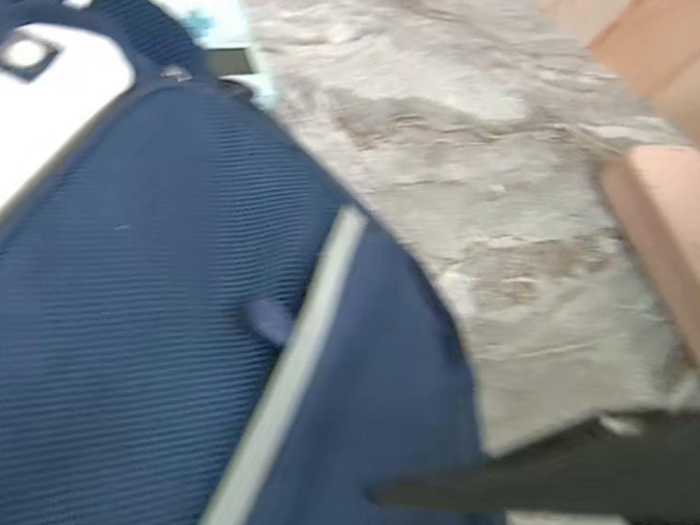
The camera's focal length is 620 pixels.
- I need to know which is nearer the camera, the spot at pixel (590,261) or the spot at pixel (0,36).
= spot at pixel (0,36)
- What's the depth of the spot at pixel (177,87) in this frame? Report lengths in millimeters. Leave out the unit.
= 255
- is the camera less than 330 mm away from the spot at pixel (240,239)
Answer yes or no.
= Yes.
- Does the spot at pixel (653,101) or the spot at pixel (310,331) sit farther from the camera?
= spot at pixel (653,101)
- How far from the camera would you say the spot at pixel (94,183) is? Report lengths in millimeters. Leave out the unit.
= 210
